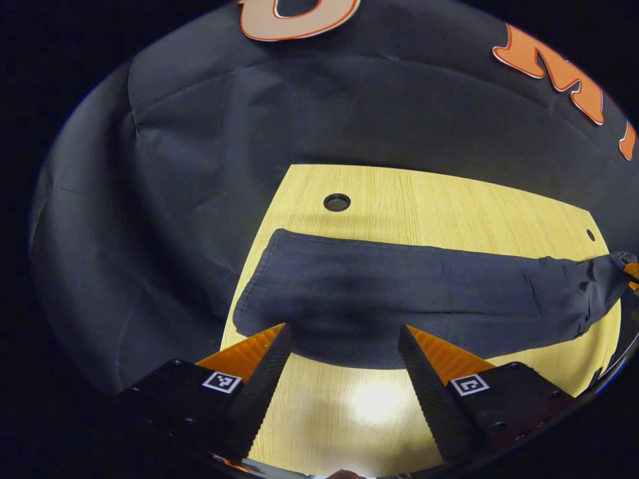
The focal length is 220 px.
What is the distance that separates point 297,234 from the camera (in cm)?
37.5

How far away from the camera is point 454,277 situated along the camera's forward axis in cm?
29.0

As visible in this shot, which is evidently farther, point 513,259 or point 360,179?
point 360,179

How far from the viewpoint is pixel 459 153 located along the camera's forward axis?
0.357m

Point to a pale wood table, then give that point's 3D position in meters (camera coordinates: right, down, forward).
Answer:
[453,199], at (0.297, -0.104, 0.401)

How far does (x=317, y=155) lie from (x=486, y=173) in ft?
1.386

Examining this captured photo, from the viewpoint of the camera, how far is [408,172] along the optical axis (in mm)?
456

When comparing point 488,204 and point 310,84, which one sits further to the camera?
point 488,204

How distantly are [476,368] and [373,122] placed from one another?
0.432 m

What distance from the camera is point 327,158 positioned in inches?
18.26

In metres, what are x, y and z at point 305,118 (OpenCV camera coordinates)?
(-0.035, -0.272, 0.359)

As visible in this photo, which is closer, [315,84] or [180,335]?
[315,84]

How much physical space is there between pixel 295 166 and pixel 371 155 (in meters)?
0.186

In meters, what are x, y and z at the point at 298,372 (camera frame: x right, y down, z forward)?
(-0.035, 0.199, 0.232)

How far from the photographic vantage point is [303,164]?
1.620 feet

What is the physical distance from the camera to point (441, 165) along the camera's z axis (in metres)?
0.415

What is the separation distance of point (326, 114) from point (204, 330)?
860mm

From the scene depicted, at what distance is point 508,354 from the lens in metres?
0.187
